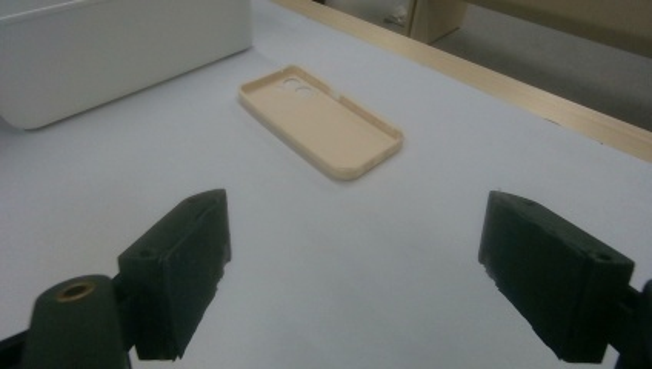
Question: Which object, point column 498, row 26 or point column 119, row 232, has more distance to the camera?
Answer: point column 498, row 26

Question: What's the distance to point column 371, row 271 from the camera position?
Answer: 221 mm

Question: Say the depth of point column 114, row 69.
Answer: 319 mm

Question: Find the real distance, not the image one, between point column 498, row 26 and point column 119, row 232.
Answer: 2537 mm

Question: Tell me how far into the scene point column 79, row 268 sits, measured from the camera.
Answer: 216 mm

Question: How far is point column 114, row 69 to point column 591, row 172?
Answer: 446 mm

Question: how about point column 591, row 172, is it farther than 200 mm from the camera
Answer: yep

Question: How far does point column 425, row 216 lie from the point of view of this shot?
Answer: 252 mm

